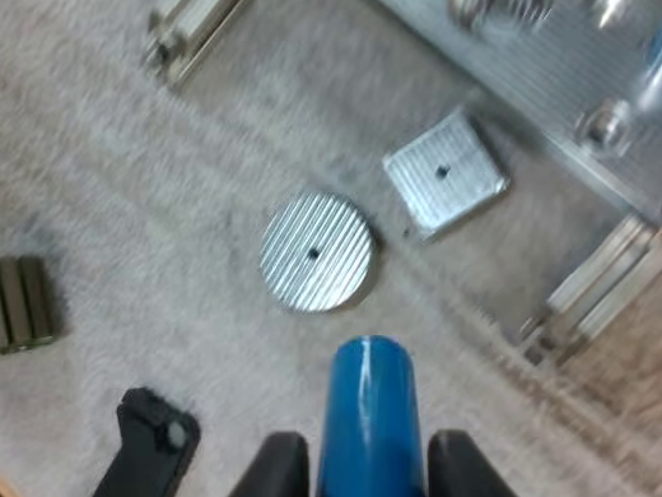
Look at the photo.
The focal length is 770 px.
Question: Which one is more distant from the lens: the blue cylinder @ column 368, row 408 or pixel column 223, row 217?
Answer: pixel column 223, row 217

Question: please estimate depth for pixel column 275, row 279
In inches, please.
Answer: approximately 13.2 in

Question: If you stretched a string from the blue cylinder @ column 368, row 408 straight to pixel column 223, row 217, how long would it be? In inches, please.
Answer: approximately 10.2 in

Question: So how far away from us is pixel column 569, row 399 in this picture? In inches, please.
Answer: approximately 13.0 in

Question: Does the gap between the lens and pixel column 19, row 18 exceed 10 in?
Answer: yep

